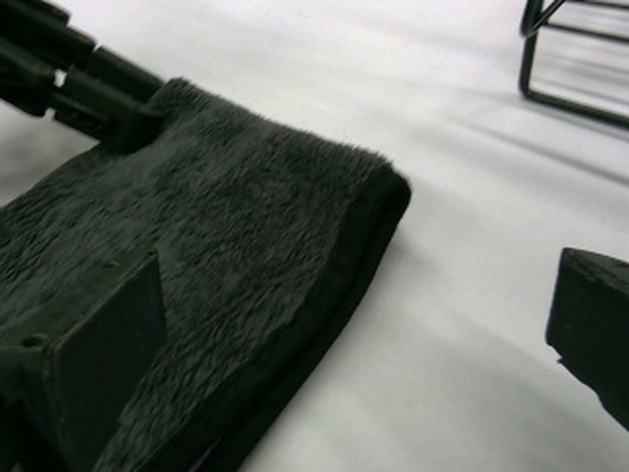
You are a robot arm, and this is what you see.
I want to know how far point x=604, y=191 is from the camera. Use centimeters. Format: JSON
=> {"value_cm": 14.5}
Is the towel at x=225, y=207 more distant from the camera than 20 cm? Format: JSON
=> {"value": false}
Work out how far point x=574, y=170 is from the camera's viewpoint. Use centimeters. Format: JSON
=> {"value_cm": 15.3}
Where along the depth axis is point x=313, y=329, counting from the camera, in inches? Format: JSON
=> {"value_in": 5.0}
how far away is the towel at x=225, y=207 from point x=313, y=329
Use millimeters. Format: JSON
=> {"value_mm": 54}
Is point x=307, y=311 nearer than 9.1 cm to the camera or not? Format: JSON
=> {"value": false}
